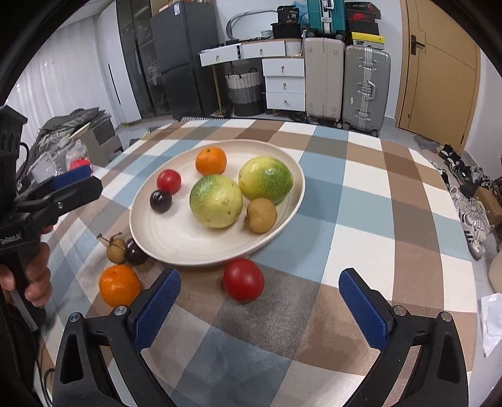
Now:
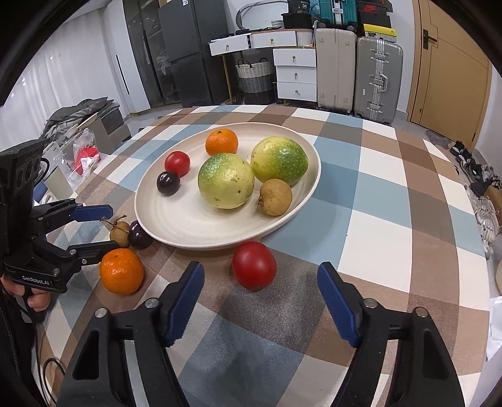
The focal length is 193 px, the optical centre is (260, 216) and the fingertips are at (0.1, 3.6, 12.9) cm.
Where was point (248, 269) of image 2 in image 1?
[238, 284]
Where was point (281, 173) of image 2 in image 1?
[267, 192]
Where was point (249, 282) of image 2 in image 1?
[239, 295]
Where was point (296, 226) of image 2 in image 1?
[282, 242]
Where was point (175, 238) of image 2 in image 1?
[169, 254]
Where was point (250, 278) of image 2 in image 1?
[239, 291]
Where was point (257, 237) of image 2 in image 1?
[245, 254]
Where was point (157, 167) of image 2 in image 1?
[150, 184]
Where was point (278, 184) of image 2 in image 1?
[263, 204]
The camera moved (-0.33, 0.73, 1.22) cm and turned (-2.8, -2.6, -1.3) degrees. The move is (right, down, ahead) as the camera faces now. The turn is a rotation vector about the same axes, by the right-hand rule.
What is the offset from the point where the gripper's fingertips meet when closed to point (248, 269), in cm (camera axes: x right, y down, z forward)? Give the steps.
Match in image 1: (238, 284)
Lens distortion: small
With the camera's turn undone = (238, 284) rotated by (2.8, 2.6, 1.3) degrees = (246, 273)
Parallax in y = 273 - 269 = 4 px, too small to triangulate
Depth ≈ 12.5 cm
Right of the camera ≈ -0.8 cm
Down from the camera ≈ 3.6 cm
Offset = (right, down, depth) - fingertips = (-0.8, 3.6, 12.5) - (0.1, 3.6, 12.9) = (-0.9, 0.0, -0.4) cm
Would the fingertips close on that exact spot? yes
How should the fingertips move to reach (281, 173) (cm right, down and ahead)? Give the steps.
Match in image 1: (267, 192)
Lens distortion: small
With the camera's turn undone = (267, 192) rotated by (2.8, 2.6, 1.3) degrees = (277, 183)
Parallax in y = 183 - 173 = 10 px
Pixels from centre = 183 - 216 = -33 px
Depth = (focal length · move down - pixels from centre · move ahead) / parallax = (193 · 0.73 - (-33) · 1.22) / 10 = (140.89 - (-40.26)) / 10 = 181.15 / 10 = 18.1 cm
Right of the camera = (x - centre x) · depth / focal length = (281 - 260) · 18.1 / 193 = 2.0 cm
Down from the camera = (y - centre y) · depth / focal length = (173 - 216) · 18.1 / 193 = -4.0 cm
Offset = (right, down, depth) - fingertips = (2.0, -4.0, 18.1) - (0.1, 3.6, 12.9) = (1.9, -7.6, 5.2) cm
Would the fingertips close on that exact spot? no
